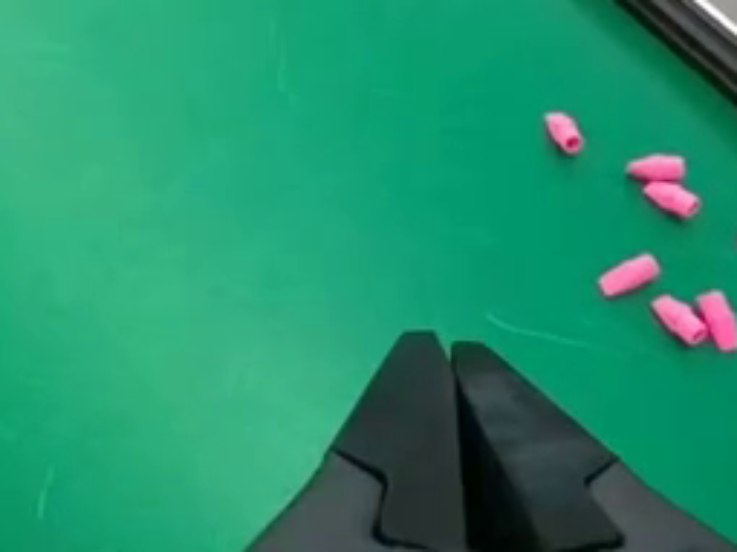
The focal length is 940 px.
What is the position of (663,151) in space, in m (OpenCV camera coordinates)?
(0.149, -0.063, 0.473)

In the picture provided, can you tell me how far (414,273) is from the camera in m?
0.439

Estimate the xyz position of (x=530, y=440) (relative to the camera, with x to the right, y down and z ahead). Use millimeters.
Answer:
(14, 14, 81)

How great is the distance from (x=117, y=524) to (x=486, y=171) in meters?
0.238

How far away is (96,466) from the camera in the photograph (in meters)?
0.392

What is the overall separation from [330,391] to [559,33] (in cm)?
25.0

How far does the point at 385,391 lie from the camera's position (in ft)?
0.286

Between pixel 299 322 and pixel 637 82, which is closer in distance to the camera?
pixel 299 322

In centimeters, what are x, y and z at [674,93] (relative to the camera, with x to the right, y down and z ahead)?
(16.2, -9.7, 49.4)

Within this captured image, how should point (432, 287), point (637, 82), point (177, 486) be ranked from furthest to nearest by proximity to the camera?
point (637, 82), point (432, 287), point (177, 486)

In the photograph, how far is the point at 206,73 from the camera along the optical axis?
0.512 m

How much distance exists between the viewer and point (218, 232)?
17.88 inches

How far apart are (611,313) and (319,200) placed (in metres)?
0.149

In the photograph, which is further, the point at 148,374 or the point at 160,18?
the point at 160,18

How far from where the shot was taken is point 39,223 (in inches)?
18.10

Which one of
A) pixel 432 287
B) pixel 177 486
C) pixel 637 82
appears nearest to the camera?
pixel 177 486

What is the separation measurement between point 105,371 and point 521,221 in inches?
8.07

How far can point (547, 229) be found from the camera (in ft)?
1.474

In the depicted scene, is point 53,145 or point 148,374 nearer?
point 148,374

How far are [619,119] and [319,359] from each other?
0.205m

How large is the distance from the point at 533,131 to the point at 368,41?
0.109 meters

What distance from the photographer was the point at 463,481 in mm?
82

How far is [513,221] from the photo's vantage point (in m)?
0.453
